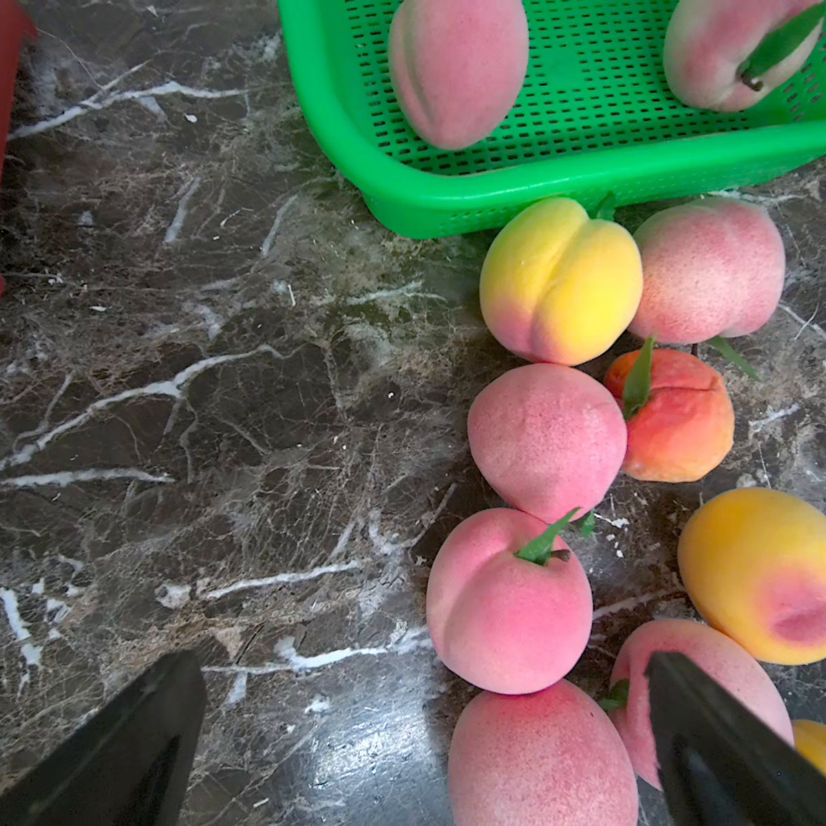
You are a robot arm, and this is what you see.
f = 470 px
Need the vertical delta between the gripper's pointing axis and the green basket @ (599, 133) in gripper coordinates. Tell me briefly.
It's 104 mm up.
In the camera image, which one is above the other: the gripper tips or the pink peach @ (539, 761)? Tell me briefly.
The gripper tips appear above the pink peach @ (539, 761) in the camera image.
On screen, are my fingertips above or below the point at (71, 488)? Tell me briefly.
In the image, the fingertips are below the point at (71, 488).
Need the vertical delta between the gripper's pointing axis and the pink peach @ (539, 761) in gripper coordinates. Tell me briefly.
It's 121 mm down.
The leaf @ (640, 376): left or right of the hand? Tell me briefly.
Right, judging by the image.
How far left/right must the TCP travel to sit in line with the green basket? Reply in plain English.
121 mm to the right to line up with the green basket.
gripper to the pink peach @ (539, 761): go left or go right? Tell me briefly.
I'm going with right.
